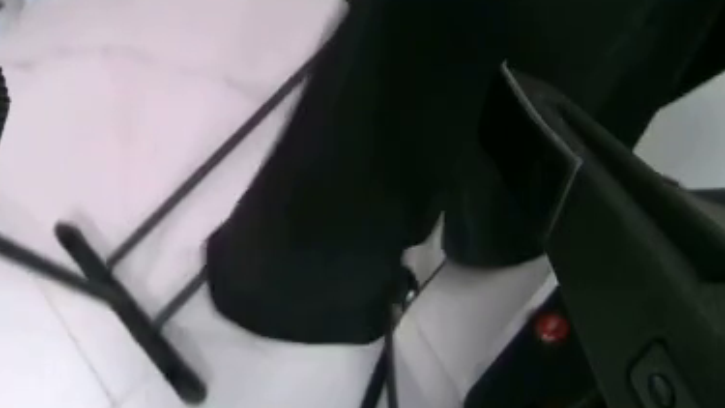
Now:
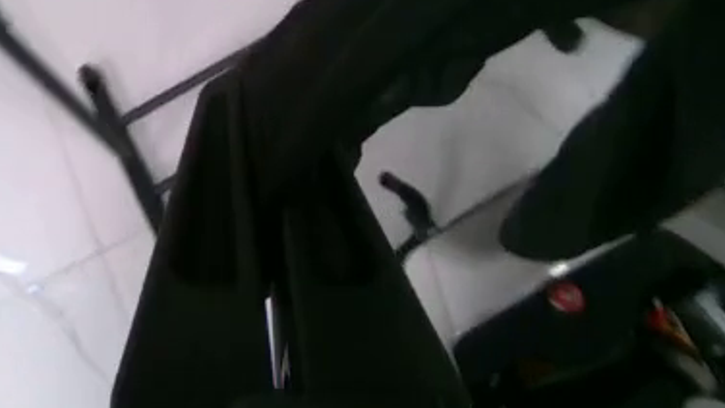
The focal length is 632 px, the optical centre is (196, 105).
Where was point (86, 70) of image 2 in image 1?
[60, 228]
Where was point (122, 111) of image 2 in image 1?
[104, 258]
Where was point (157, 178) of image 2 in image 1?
[152, 313]
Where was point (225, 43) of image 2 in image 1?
[184, 166]
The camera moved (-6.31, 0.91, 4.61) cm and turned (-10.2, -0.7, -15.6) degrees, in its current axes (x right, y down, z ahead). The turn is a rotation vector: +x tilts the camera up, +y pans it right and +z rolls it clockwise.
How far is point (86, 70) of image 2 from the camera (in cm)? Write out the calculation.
Same point in image 1: (60, 228)
Lens distortion: small
Corrected for the turn = (60, 228) rotated by (10.2, 0.7, 15.6) degrees = (57, 76)
Parallax in x = 57 − 86 = -29 px
Pixels from centre = 57 − 196 = -139 px
Depth = (focal length × move right − pixels from centre × move ahead) ÷ parallax = (632 × (-6.31) − (-139) × 4.61) ÷ (-29) = (-3987.92 − (-640.79)) ÷ (-29) = -3347.13 ÷ (-29) = 115.4 cm
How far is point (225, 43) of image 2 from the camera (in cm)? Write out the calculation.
Same point in image 1: (184, 166)
Lens distortion: small
Corrected for the turn = (184, 166) rotated by (10.2, 0.7, 15.6) degrees = (191, 50)
Parallax in x = 191 − 225 = -34 px
Pixels from centre = 191 − 196 = -5 px
Depth = (focal length × move right − pixels from centre × move ahead) ÷ parallax = (632 × (-6.31) − (-5) × 4.61) ÷ (-34) = (-3987.92 − (-23.05)) ÷ (-34) = -3964.87 ÷ (-34) = 116.6 cm
